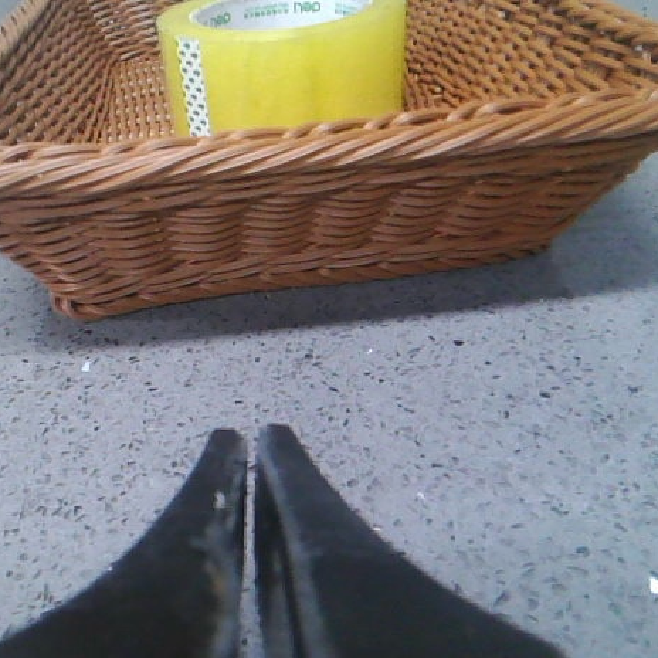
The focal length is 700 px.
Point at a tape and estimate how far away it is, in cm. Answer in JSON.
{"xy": [280, 64], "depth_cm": 27.3}
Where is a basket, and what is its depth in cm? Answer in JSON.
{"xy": [288, 213], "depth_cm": 19.9}
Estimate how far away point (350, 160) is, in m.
0.18
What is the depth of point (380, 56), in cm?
28.8
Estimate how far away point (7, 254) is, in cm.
20.5
